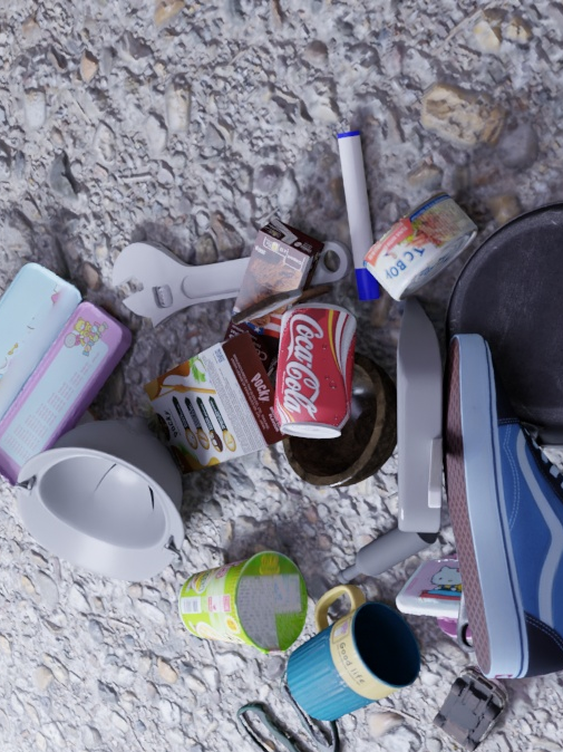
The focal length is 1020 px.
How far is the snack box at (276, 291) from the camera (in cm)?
93.0
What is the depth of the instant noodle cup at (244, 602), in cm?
103.9
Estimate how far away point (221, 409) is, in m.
0.964
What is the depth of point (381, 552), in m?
0.932
